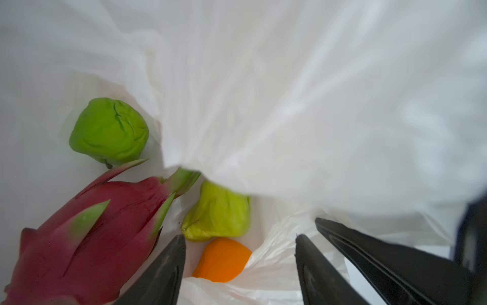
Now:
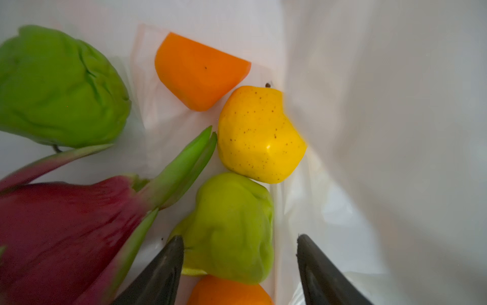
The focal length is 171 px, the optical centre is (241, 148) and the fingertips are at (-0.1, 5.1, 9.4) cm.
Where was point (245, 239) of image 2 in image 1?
[230, 205]
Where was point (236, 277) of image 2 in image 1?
[227, 229]
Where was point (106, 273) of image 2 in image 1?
[149, 224]
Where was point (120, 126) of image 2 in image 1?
[140, 145]
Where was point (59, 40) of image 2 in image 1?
[105, 101]
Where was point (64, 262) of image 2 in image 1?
[130, 215]
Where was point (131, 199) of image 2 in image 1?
[159, 187]
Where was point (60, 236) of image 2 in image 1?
[126, 203]
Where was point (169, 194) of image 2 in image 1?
[181, 185]
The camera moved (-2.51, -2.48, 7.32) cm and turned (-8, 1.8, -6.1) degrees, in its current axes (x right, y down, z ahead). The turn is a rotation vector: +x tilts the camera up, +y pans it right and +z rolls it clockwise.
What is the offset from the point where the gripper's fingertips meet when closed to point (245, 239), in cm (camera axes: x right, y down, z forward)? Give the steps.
Match in image 1: (230, 205)
Lens distortion: small
Corrected for the turn = (230, 205) rotated by (8, -1.8, 6.1) degrees = (221, 178)
Parallax in y = 178 - 239 = -61 px
Pixels from centre = 178 - 148 = 30 px
Depth = (focal length × move down - pixels from centre × move ahead) / parallax = (171 × (-2.48) - 30 × 7.32) / (-61) = (-424.08 - 219.6) / (-61) = -643.68 / (-61) = 10.6 cm
Right of the camera ≈ 0.3 cm
Down from the camera ≈ 5.3 cm
Offset = (right, down, depth) - fingertips = (0.3, 5.3, 10.6) - (-0.1, 5.1, 9.4) = (0.4, 0.2, 1.2) cm
Would closing now pinch that exact spot? maybe
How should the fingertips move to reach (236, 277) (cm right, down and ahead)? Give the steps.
Match in image 1: (227, 229)
Lens distortion: small
Corrected for the turn = (227, 229) rotated by (8, -1.8, 6.1) degrees = (216, 200)
Parallax in y = 200 - 277 = -77 px
Pixels from centre = 200 - 148 = 52 px
Depth = (focal length × move down - pixels from centre × move ahead) / parallax = (171 × (-2.48) - 52 × 7.32) / (-77) = (-424.08 - 380.64) / (-77) = -804.72 / (-77) = 10.5 cm
Right of the camera ≈ -0.3 cm
Down from the camera ≈ 7.4 cm
Offset = (right, down, depth) - fingertips = (-0.3, 7.4, 10.5) - (-0.1, 5.1, 9.4) = (-0.2, 2.3, 1.1) cm
Would closing now pinch that exact spot? no
